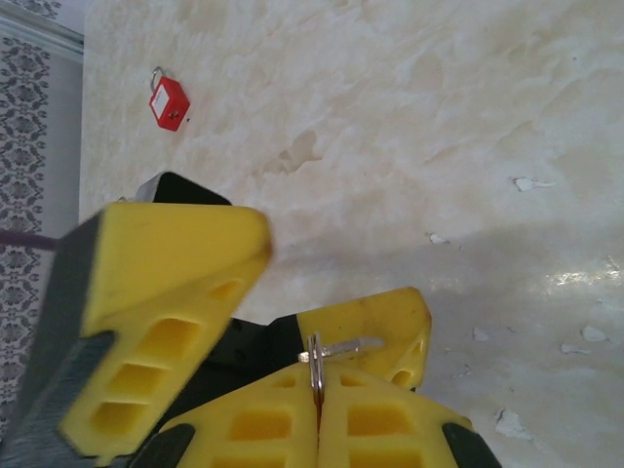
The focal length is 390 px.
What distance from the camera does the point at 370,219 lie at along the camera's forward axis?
243 millimetres

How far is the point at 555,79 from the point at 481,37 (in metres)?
0.048

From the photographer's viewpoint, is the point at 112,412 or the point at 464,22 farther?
the point at 464,22

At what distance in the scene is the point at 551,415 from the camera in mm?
170

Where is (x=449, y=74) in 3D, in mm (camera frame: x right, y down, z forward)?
(77, -92, 213)

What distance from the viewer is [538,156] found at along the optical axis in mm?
181

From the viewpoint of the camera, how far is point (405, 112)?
232mm

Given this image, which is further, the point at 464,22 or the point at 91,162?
the point at 91,162

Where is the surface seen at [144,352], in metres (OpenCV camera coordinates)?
(-0.034, 0.023, 0.078)

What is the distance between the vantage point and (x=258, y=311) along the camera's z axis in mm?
310

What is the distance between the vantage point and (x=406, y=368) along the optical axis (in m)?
0.134

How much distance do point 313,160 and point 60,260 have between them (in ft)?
0.676

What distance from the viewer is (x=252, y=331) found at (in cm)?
17.4

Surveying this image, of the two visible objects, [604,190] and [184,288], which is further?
[604,190]

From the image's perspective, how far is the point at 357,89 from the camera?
0.257 m

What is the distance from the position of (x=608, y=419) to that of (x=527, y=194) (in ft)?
0.331

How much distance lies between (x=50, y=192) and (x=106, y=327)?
0.762m

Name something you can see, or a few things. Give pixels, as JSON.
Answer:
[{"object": "key", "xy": [336, 347]}]
